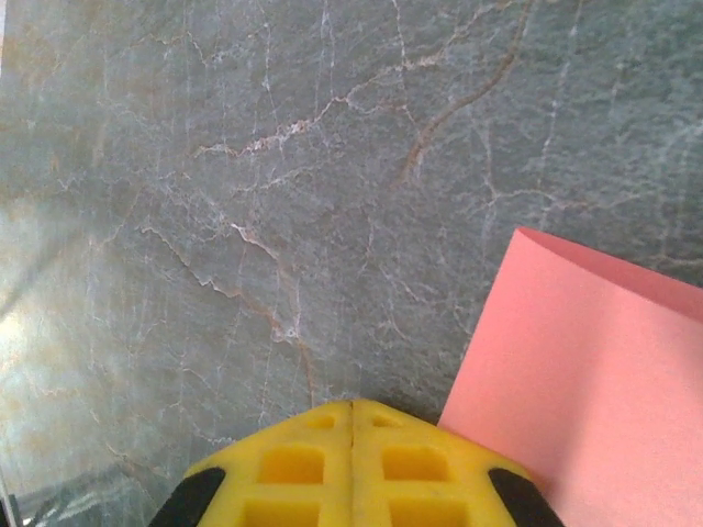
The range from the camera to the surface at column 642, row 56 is 62 millimeters.
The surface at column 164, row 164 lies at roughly 160 millimeters from the camera.
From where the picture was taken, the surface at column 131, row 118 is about 179 millimeters away.
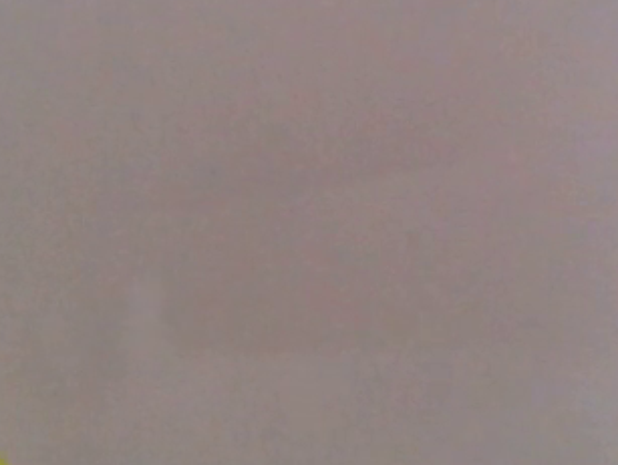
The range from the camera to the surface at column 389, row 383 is 125 millimeters.
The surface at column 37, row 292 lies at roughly 123 millimeters from the camera.
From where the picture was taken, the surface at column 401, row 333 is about 123 millimeters away.
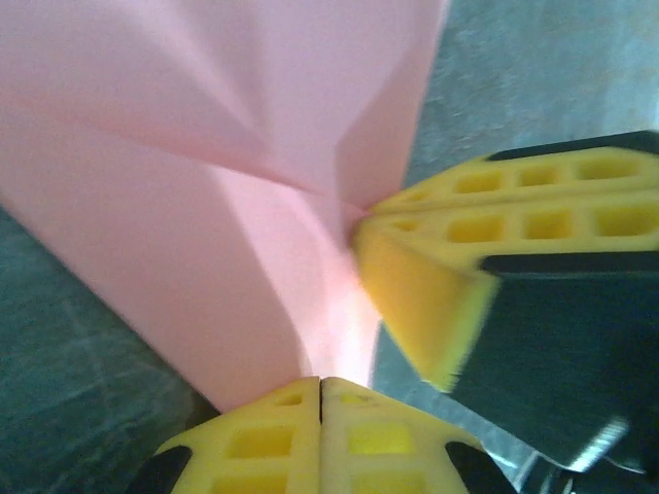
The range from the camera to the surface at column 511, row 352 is 72 millimeters.
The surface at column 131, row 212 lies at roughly 61 millimeters from the camera.
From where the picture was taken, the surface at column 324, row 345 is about 98 millimeters away.
